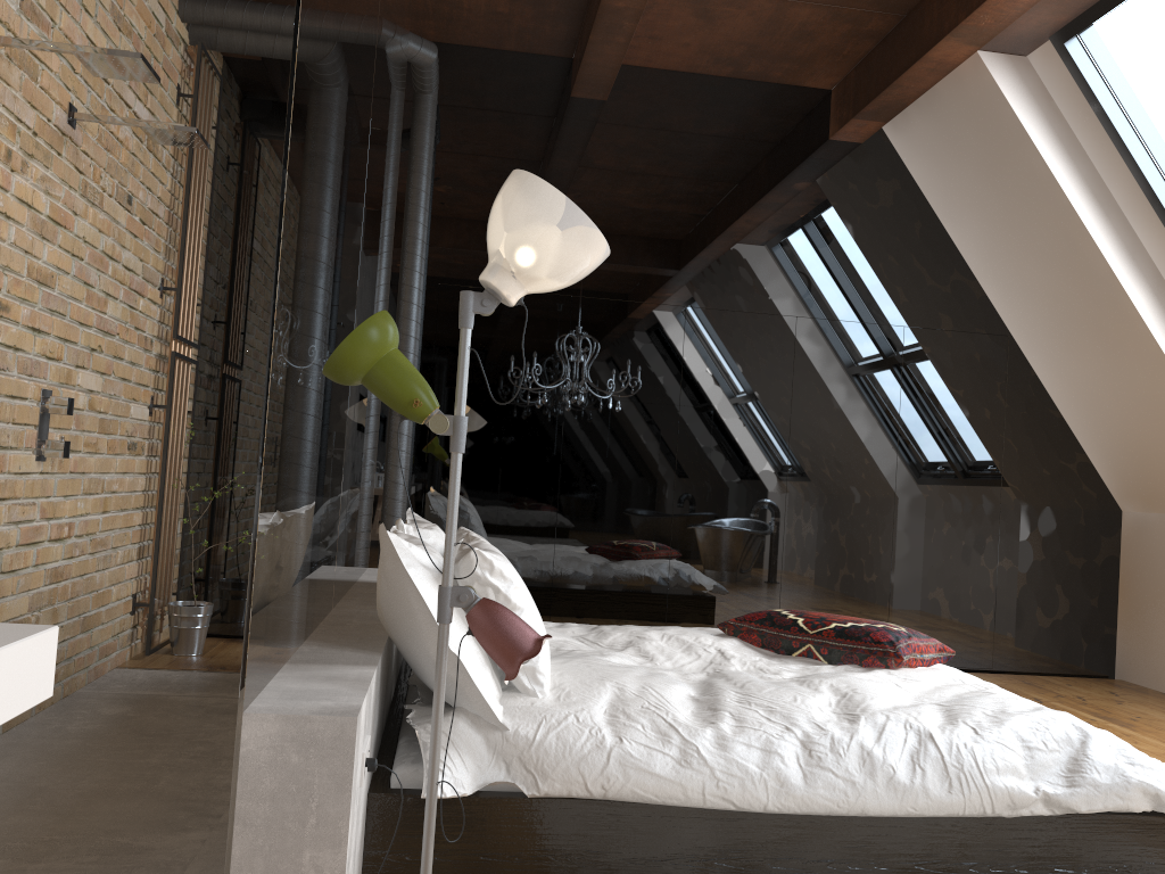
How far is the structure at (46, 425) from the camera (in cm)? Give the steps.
Opposite edges: (49, 389), (41, 461)
Real size ~ 25.0 cm
Size in the image = sqrt((49 - 41)**2 + (461 - 389)**2) = 72 px
Focal length ~ 1010 px
Distance from the camera = focal length * real size / size in the image = 1010 * 25.0 / 72 = 350.7 cm
